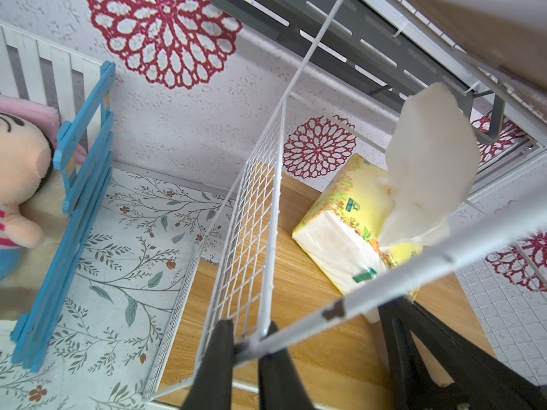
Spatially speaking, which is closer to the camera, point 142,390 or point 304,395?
point 304,395

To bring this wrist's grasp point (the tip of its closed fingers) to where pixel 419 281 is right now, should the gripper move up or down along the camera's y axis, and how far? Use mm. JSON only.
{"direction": "up", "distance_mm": 34}

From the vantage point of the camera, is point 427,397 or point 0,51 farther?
point 0,51

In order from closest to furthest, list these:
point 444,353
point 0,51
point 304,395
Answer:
point 304,395 → point 444,353 → point 0,51

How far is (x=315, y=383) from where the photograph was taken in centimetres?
14.2

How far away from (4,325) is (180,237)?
246mm

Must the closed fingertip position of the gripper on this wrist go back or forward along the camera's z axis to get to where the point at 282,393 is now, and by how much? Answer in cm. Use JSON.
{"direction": "back", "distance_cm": 3.7}

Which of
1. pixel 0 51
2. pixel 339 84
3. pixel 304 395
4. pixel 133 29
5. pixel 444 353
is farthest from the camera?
pixel 339 84

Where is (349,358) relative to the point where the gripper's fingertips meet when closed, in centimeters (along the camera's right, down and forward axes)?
(6.0, 4.8, 6.7)

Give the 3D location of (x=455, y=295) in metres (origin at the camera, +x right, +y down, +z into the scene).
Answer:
(0.195, 0.092, 0.270)

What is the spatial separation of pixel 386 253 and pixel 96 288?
369 millimetres

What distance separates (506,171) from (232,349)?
0.832 metres

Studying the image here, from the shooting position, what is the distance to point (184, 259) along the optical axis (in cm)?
39.9

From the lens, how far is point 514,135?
1.970 feet

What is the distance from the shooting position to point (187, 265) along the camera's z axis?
0.395 metres

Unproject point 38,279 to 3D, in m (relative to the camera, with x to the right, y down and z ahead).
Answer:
(-0.267, 0.080, 0.236)

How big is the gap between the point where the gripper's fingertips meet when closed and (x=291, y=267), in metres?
0.088

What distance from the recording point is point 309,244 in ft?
0.612

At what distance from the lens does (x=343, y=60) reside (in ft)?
0.995

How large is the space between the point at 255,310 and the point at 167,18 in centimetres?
37.5

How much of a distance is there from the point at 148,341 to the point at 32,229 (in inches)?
7.76

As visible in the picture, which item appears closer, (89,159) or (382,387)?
(382,387)

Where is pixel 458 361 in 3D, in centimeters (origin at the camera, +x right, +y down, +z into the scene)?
(10.6, 8.5, 14.5)

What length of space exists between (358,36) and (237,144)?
0.269 metres

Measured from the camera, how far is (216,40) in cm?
33.4

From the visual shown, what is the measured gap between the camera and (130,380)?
27.8 centimetres

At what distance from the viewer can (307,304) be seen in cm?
16.9
